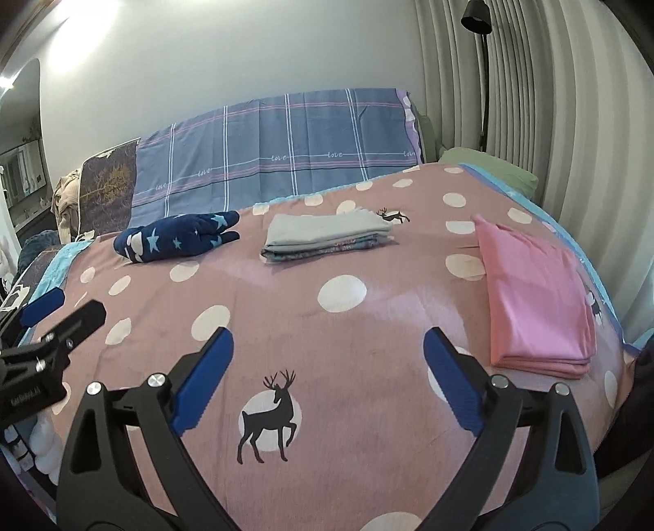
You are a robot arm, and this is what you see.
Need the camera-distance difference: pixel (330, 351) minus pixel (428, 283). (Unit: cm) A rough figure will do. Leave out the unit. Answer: -5
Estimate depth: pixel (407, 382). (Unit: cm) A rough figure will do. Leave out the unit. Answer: 24
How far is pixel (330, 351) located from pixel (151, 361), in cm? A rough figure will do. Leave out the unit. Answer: 27
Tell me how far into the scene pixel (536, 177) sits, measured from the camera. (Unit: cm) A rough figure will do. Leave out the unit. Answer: 63
